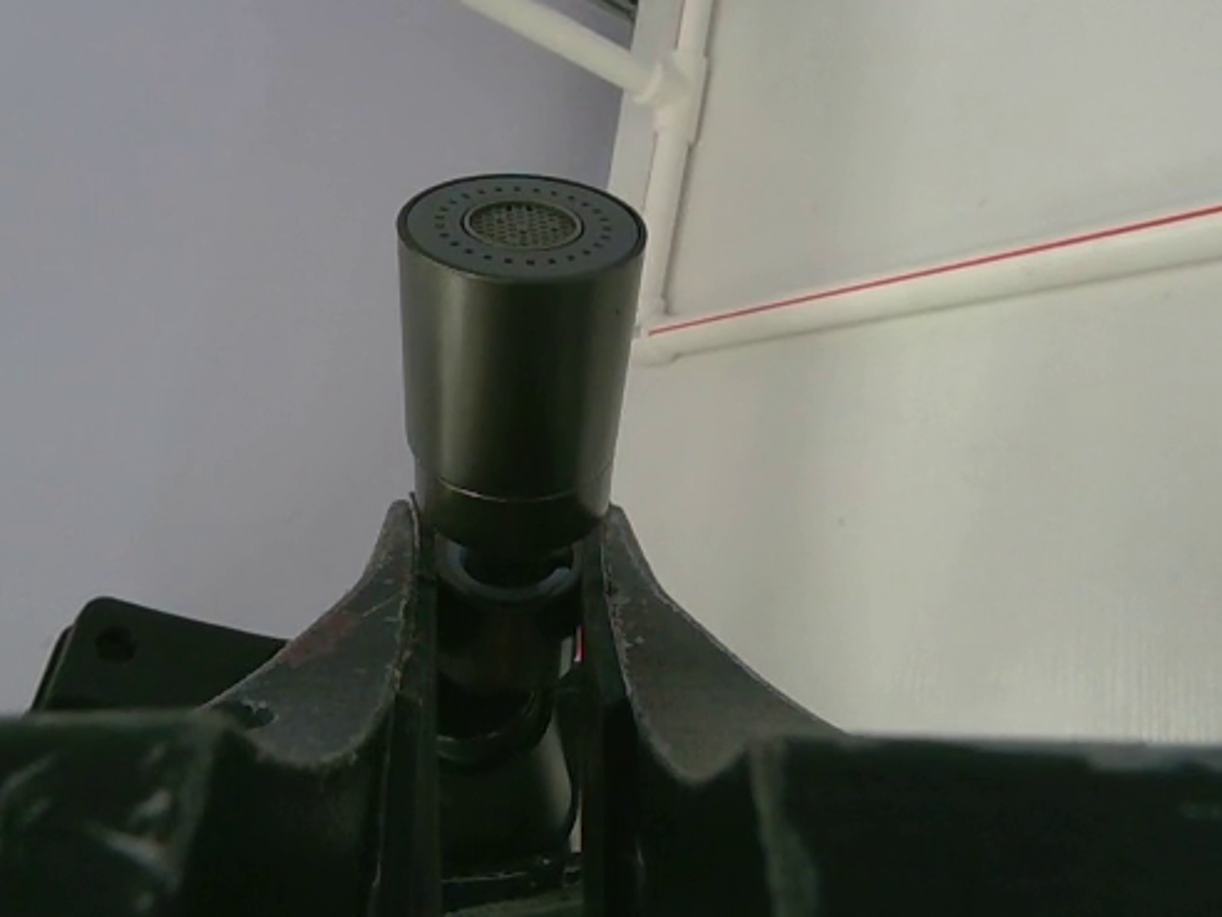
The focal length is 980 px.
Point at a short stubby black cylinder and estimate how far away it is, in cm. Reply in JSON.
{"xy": [520, 267], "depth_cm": 10.2}
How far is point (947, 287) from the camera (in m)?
0.472
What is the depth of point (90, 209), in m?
0.677
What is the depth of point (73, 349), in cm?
66.4
